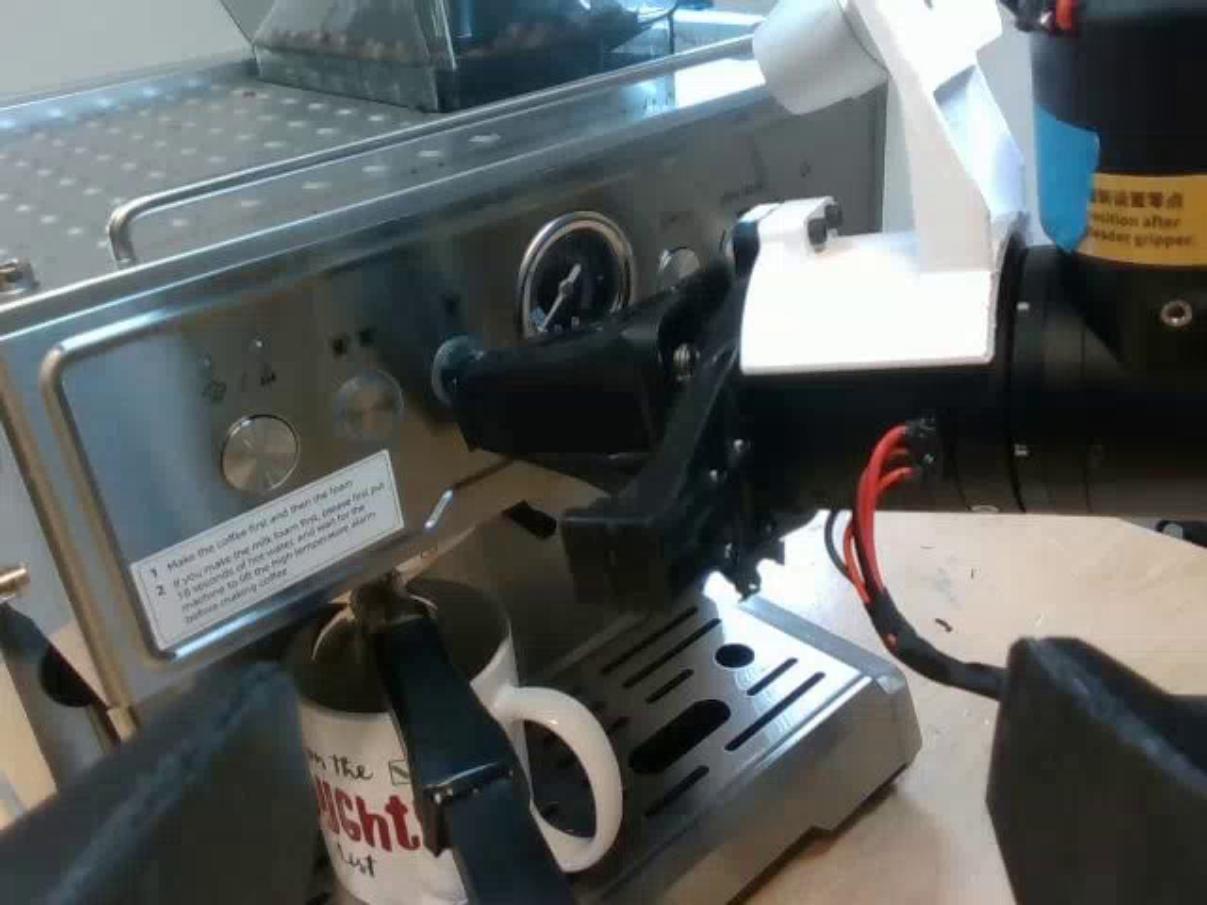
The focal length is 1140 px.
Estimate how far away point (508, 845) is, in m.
0.264
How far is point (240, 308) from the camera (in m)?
0.256
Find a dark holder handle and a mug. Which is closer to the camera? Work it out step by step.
Dark holder handle: pixel (442, 755), depth ≈ 28.4 cm
Mug: pixel (349, 772), depth ≈ 38.6 cm
Compare the depths: 28.4 < 38.6
Answer: dark holder handle
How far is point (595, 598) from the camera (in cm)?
21.7
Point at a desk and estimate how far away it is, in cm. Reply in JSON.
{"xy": [1077, 585], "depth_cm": 65.7}
